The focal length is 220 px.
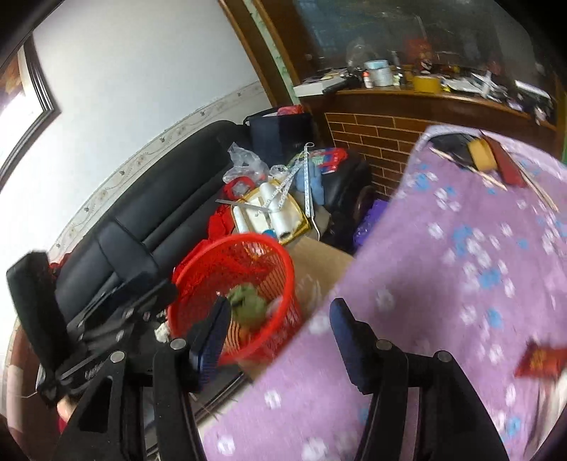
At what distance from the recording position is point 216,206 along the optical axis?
41.29 inches

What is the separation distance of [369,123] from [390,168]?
0.746ft

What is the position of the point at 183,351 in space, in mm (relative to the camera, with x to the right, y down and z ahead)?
(-38, 42, 73)

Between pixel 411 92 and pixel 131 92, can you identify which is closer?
pixel 411 92

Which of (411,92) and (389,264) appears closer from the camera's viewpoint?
(389,264)

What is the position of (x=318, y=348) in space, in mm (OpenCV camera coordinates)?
(43, 116, 221)

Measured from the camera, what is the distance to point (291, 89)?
3.623ft

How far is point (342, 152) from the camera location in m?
0.906

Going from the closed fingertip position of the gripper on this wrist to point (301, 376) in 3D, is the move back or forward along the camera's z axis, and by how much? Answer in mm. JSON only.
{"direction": "forward", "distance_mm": 76}

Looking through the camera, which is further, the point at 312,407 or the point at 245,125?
the point at 245,125

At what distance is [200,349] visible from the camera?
0.075 metres

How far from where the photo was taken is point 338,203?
0.869m

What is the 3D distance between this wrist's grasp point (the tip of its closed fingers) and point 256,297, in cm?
26.6

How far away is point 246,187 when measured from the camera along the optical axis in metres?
0.945

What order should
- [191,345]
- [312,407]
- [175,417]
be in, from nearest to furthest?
1. [175,417]
2. [191,345]
3. [312,407]

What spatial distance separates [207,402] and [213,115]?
1.552m

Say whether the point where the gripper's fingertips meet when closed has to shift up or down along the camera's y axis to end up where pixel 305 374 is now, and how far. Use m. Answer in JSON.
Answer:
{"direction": "down", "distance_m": 0.105}

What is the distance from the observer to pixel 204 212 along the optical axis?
1033 mm

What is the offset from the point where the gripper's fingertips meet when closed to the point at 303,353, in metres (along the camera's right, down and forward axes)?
(0.026, 0.086, 0.094)

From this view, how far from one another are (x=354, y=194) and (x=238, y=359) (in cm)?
88.1

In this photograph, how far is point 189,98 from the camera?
3.369ft

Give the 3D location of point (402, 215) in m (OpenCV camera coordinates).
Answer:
(0.190, -0.045, 0.296)

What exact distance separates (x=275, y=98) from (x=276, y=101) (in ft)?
0.082

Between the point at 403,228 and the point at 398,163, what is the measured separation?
703 mm

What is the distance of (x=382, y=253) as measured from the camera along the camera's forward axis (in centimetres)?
27.0

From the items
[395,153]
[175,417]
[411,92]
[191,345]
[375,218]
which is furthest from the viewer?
[375,218]

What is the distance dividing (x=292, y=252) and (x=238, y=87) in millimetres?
1307
